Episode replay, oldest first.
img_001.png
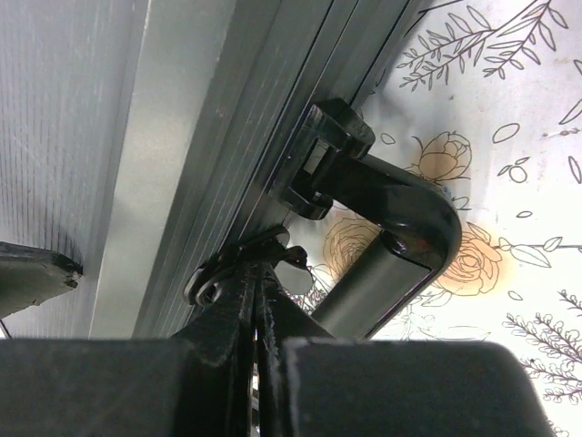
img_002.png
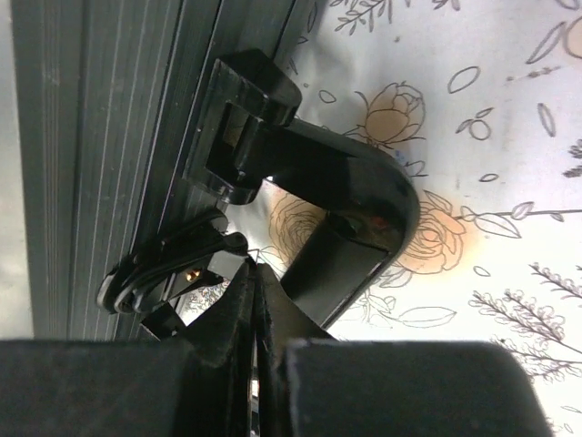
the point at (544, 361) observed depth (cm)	12.5
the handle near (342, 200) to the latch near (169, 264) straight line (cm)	5.9
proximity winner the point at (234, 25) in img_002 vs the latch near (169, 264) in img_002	point at (234, 25) in img_002
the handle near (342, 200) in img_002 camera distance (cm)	10.8
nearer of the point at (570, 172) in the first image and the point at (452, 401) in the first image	point at (452, 401) in the first image
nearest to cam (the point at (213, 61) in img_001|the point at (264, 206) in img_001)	point at (213, 61) in img_001
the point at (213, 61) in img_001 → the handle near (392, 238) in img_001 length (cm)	9.1
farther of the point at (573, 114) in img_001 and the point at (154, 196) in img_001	point at (573, 114) in img_001
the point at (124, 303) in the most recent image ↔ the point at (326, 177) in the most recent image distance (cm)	7.5
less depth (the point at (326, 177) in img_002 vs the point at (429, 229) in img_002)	point at (326, 177) in img_002
